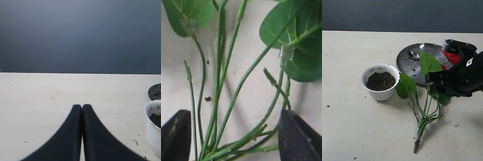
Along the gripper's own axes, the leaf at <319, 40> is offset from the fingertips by 71 mm to the right, 21 mm up and 92 mm forward.
